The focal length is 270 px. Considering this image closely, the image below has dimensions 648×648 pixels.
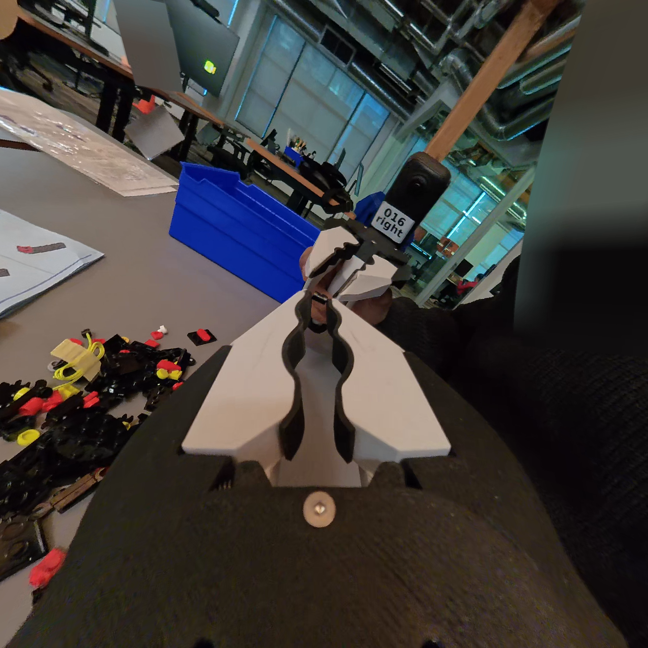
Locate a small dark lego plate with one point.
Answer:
(320,300)

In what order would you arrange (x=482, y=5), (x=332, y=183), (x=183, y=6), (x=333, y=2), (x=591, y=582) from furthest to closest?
(x=183, y=6) → (x=333, y=2) → (x=482, y=5) → (x=332, y=183) → (x=591, y=582)

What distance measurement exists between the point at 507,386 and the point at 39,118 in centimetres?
79.8

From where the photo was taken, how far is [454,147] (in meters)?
4.770

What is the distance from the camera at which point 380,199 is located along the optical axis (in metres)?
2.413

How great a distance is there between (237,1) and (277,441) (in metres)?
7.676

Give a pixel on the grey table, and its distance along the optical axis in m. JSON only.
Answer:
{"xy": [158, 280], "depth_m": 0.307}

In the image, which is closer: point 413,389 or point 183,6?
point 413,389

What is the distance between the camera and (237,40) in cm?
445.5

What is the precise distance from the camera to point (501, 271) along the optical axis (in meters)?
2.853

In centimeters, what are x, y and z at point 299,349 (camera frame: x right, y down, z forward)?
(-0.9, 1.0, 10.5)

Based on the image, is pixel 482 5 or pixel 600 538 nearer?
pixel 600 538

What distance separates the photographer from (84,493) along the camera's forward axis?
13.4 centimetres

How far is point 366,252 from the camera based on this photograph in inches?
10.20

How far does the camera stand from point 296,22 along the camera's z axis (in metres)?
4.701

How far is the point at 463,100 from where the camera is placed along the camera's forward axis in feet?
7.605

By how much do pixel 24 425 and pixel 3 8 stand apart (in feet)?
1.167

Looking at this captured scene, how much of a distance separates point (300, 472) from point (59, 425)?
0.158m

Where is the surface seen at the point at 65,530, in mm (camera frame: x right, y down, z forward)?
(-120, 96, 126)
